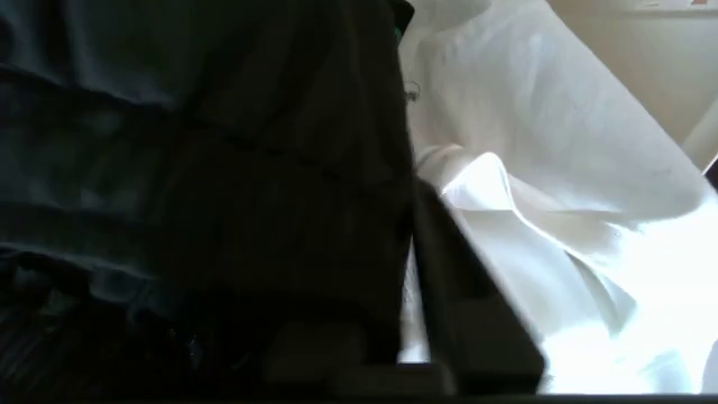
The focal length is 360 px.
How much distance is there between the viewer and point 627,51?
268mm

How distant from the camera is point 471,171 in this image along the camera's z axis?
0.176 m

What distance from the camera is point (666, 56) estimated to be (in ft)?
0.818

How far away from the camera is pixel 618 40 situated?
275 mm

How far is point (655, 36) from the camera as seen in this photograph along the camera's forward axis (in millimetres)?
258
